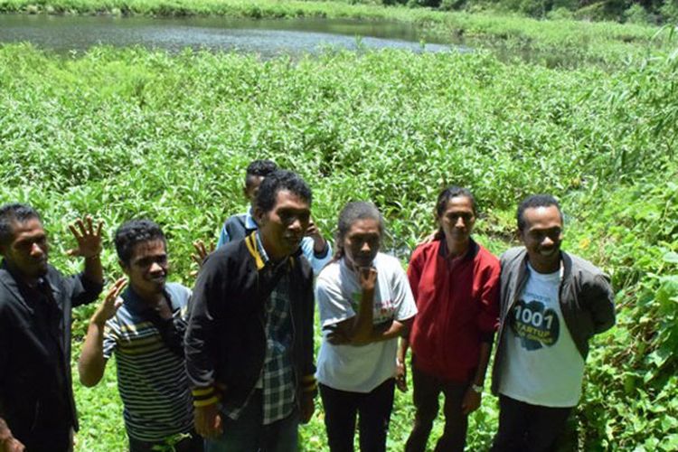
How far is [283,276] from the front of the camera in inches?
95.6

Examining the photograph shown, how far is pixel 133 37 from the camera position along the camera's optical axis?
1006 inches

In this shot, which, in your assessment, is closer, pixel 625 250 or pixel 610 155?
pixel 625 250

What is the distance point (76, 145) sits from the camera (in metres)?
7.66

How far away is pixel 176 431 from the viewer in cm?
279

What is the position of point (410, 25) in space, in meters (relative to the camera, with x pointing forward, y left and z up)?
(47.34, -5.50, 15.32)

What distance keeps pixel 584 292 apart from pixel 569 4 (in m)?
59.2

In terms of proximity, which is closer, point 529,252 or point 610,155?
point 529,252

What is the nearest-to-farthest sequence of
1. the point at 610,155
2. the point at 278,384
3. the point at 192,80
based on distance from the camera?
1. the point at 278,384
2. the point at 610,155
3. the point at 192,80

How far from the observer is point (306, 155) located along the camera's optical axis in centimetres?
819

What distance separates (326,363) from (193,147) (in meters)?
5.89

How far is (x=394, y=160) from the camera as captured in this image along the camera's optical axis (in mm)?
8125

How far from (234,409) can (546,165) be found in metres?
6.94

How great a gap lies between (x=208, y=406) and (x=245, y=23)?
3810 cm

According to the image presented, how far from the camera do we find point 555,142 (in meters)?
9.32

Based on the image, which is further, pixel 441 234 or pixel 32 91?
pixel 32 91

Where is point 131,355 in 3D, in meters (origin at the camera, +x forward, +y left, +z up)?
(2.65, 0.89, -0.56)

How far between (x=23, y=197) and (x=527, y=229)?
16.4 feet

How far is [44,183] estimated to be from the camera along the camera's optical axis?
695 centimetres

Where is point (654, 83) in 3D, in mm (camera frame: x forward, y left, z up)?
(4508, -2301, 1037)

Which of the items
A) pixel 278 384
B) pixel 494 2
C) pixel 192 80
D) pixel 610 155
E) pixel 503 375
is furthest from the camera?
pixel 494 2

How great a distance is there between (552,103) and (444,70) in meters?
4.24

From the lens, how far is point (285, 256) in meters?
2.41
